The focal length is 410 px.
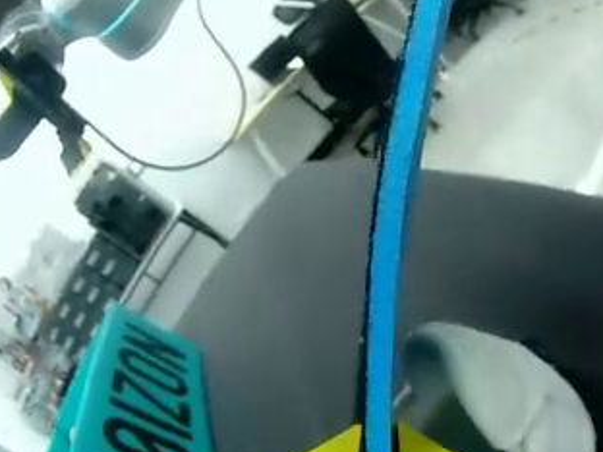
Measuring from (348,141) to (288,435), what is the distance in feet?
9.06

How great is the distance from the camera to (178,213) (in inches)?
101.20

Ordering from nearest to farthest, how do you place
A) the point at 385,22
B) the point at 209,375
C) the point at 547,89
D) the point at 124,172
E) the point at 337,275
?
the point at 337,275
the point at 209,375
the point at 547,89
the point at 124,172
the point at 385,22

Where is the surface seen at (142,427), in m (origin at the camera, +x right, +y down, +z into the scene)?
(-0.172, 0.196, 0.359)

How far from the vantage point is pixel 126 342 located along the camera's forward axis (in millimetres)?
484

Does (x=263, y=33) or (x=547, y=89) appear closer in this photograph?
(x=547, y=89)

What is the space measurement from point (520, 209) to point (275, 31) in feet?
9.91

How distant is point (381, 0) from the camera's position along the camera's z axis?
8.908 ft

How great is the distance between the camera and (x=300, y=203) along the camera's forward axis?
2.138 feet

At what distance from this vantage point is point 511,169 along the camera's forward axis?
147.6cm

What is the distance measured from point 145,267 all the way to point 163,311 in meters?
0.69

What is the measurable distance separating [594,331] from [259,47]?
10.103 ft

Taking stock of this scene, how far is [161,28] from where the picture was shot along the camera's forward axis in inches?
20.41

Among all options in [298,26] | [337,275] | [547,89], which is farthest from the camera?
[298,26]

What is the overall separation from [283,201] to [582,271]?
580 mm

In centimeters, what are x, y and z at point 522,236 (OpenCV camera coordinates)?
(15.2, 0.5, 25.3)

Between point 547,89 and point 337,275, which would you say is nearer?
point 337,275

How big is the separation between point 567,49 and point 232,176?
92.00 inches

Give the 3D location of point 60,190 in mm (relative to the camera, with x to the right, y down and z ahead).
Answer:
(-1721, -296, 2535)

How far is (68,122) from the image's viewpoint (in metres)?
0.34

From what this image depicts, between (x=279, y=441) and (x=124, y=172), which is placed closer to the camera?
(x=279, y=441)

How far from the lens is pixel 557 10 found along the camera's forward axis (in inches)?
79.56

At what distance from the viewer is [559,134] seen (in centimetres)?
136.9
